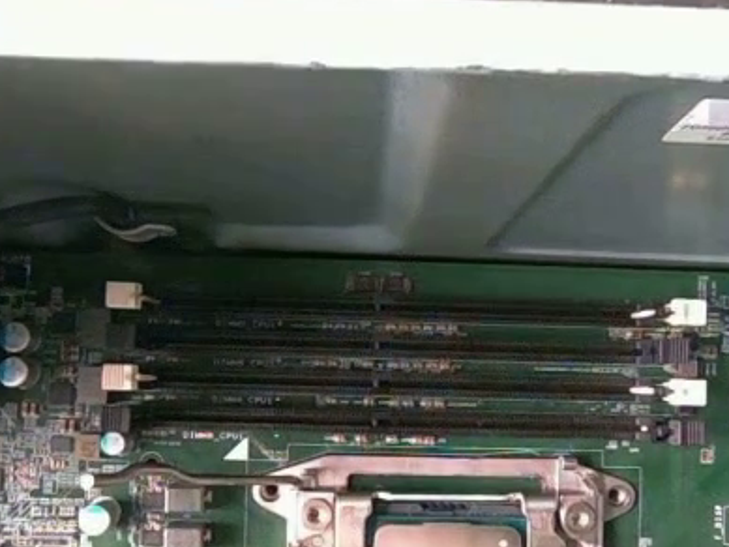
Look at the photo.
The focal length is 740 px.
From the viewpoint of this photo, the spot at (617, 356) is 0.20 meters away.
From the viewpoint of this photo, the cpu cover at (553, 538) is 0.19 meters away.
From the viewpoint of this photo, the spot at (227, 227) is 0.20 meters away.
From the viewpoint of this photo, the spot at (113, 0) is 0.06 meters away.
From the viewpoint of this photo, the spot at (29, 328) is 0.20 meters away.
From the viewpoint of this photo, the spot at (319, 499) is 0.19 meters away.
